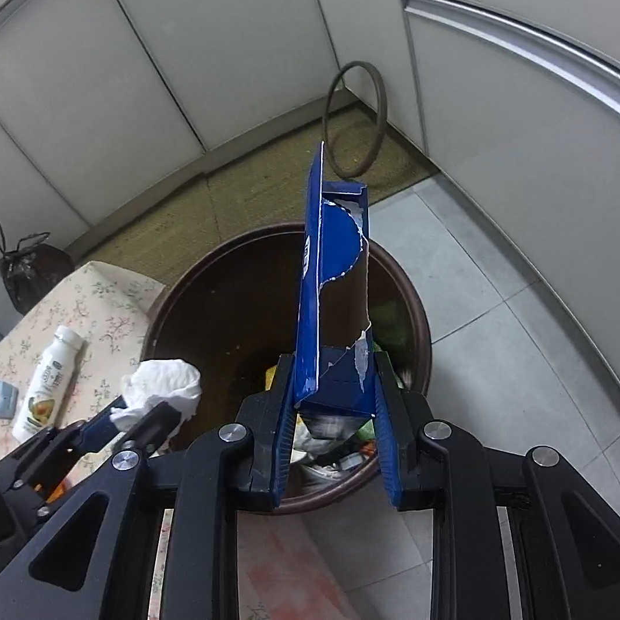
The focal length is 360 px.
The breadth of the torn-open blue biscuit box is about 2.1cm.
The brown bin sits 39.1cm from the camera.
The real-world distance between the torn-open blue biscuit box located at (333,363) and the brown bin located at (227,316) is approximately 31.4cm.
